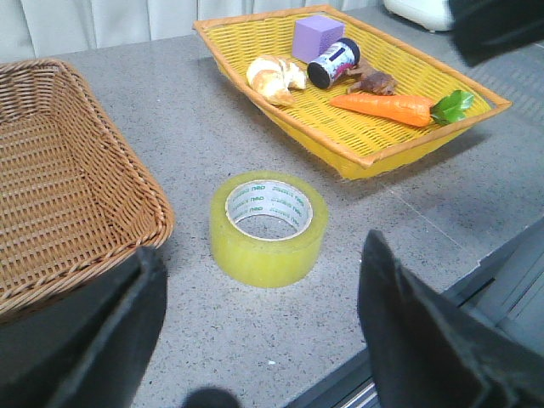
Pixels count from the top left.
Suppose the planner flips the frame vertically. Which side, left or right, holds the brown basket seen at (82, 201)?
Answer: left
Which image half, left or right, should the arm drop a lid in so it is on the other side from the part of the yellow basket seen at (363, 146)?
Answer: left
If this image were split down the middle into two tiles, which tile would hold the carrot seen at (410, 110), right or left?
Answer: right
Sliding a ruler held flat across the picture from its bottom edge upward, which of the tape seen at (257, 261) or the croissant seen at (270, 74) does the ruler reach first?
Answer: the tape
If the croissant seen at (270, 74) should be pushed away from the carrot seen at (410, 110), do the fingers go on its left or right side in the camera image?
Answer: right
